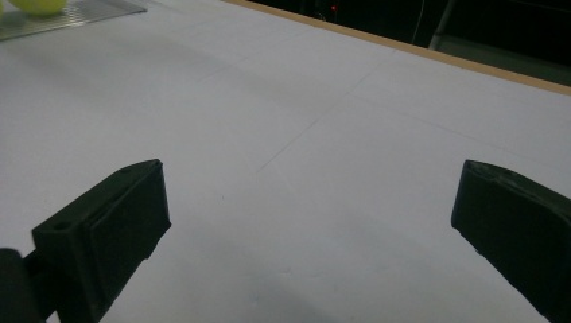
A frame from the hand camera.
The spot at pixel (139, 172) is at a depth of 7.7 centimetres.
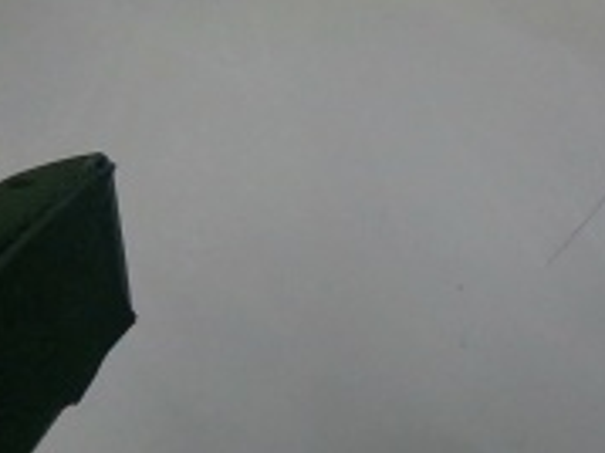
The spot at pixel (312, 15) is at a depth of 22.5 centimetres.
